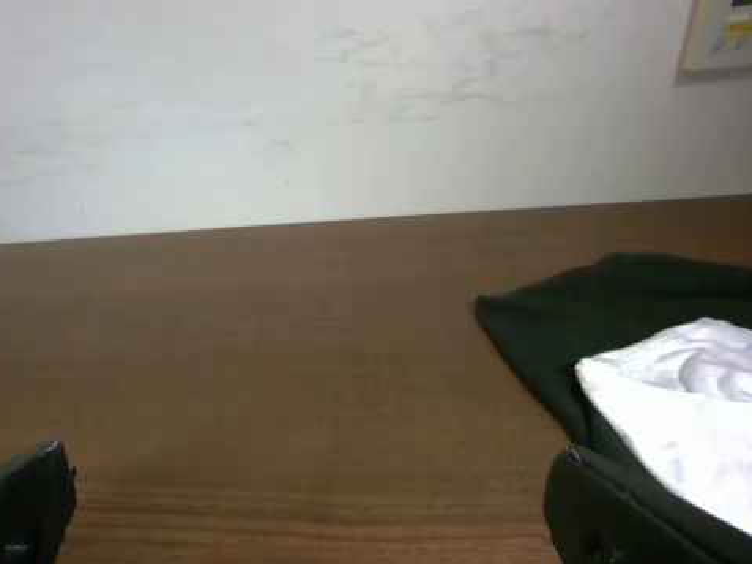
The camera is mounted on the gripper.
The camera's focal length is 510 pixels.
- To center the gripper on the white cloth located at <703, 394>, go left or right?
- The answer is right.
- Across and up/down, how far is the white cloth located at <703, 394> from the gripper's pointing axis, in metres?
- To line the gripper up with the white cloth located at <703, 394> in its own frame, it should move 0.236 m right and 0.117 m down.
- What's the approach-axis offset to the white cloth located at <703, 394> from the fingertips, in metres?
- The white cloth located at <703, 394> is 0.178 m ahead.
